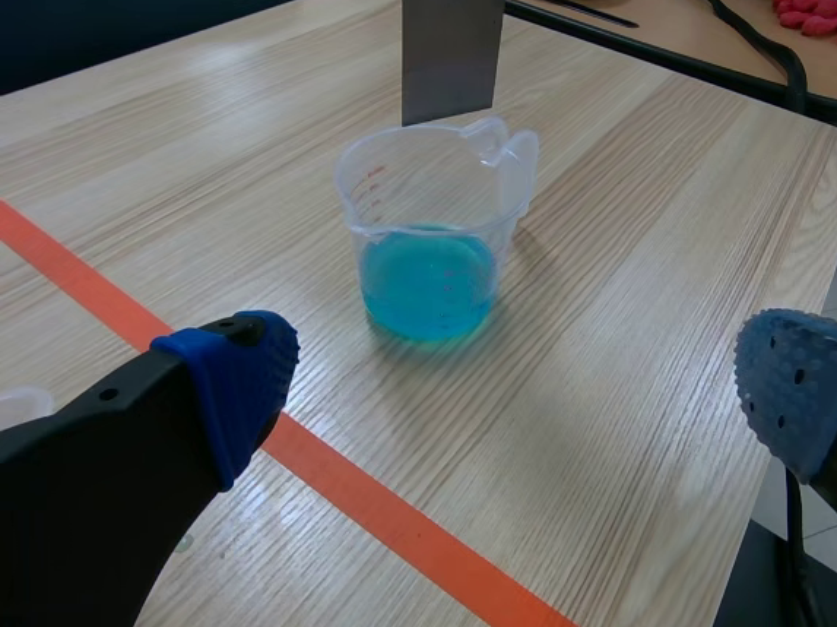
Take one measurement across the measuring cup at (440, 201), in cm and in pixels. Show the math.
Actual span: about 11.1 cm
Edges: (432, 125), (456, 334)
Span in pixels = sqrt((456 - 432)^2 + (334 - 125)^2) = 210 px
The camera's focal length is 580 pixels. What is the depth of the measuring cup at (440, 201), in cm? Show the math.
Depth = focal length * actual span / span in pixels = 580 * 11.1 / 210 = 30.7 cm
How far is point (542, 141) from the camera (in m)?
0.47
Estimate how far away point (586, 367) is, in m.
0.31
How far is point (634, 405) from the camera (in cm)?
29.5
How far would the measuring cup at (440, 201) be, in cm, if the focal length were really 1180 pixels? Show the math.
Depth = focal length * actual span / span in pixels = 1180 * 11.1 / 210 = 62.4 cm
